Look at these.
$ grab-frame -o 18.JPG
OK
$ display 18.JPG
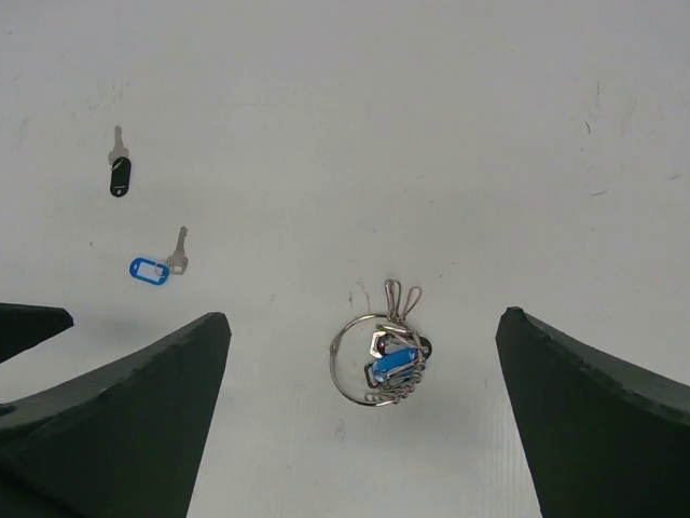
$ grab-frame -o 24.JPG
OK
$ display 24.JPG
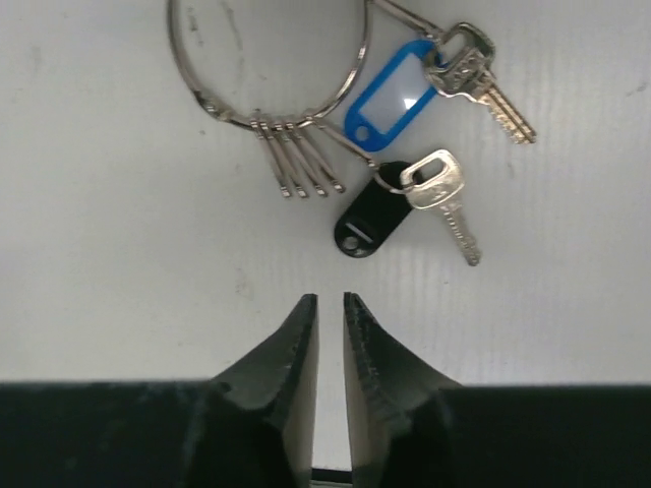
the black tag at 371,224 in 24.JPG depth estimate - 19.1 cm
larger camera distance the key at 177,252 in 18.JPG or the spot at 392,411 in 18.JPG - The key at 177,252 in 18.JPG
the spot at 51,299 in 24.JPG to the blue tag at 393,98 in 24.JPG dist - 21.4 cm
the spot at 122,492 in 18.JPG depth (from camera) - 8.7 cm
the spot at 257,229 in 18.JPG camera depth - 48.2 cm
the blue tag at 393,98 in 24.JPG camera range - 17.5 cm
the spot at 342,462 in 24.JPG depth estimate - 24.7 cm
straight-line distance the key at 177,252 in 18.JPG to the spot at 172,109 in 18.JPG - 17.9 cm
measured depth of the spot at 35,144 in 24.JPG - 21.5 cm
